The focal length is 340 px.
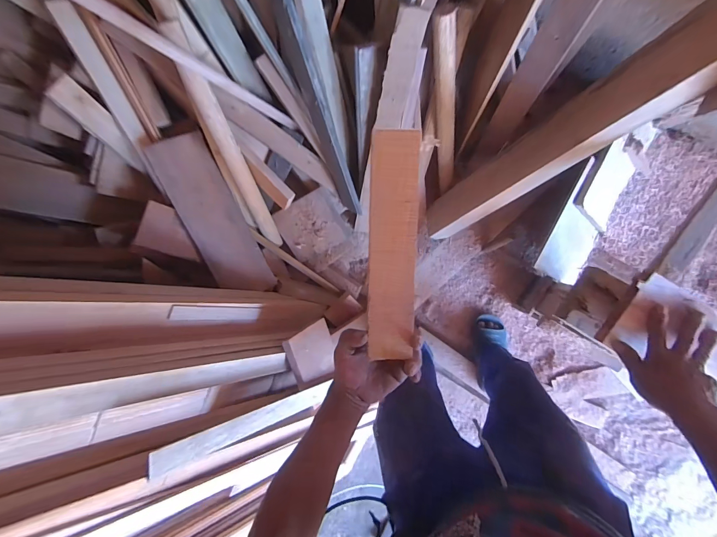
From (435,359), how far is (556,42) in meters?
0.98

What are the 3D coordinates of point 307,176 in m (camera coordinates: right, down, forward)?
(-0.154, -0.277, 1.034)

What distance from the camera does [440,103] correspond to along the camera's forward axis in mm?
872

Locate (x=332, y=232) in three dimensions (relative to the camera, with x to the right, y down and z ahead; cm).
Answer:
(-8.2, -11.5, 108.4)

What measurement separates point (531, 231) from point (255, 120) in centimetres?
93.5

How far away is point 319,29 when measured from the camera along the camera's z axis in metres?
0.72

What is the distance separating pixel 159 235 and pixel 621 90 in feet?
3.54

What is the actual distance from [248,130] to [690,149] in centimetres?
131.9

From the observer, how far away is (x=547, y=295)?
1.10 m

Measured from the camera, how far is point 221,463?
0.66m

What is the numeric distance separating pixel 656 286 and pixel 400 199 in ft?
1.49

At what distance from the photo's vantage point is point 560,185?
1.07 m

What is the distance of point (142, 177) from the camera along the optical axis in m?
0.97

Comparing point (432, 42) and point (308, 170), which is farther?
point (308, 170)

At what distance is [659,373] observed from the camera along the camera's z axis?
0.52m

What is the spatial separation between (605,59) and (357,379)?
1075mm

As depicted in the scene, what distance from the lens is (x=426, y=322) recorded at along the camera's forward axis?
1.29 meters

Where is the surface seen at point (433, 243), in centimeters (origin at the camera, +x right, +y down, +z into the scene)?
(26.4, -8.8, 121.3)

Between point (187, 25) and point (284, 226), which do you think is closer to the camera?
point (187, 25)

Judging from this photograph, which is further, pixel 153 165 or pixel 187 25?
pixel 153 165

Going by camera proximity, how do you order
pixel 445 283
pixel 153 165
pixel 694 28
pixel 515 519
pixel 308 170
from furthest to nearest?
pixel 445 283
pixel 308 170
pixel 153 165
pixel 694 28
pixel 515 519

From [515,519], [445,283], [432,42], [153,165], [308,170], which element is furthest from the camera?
[445,283]

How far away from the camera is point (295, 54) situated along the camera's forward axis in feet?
2.45
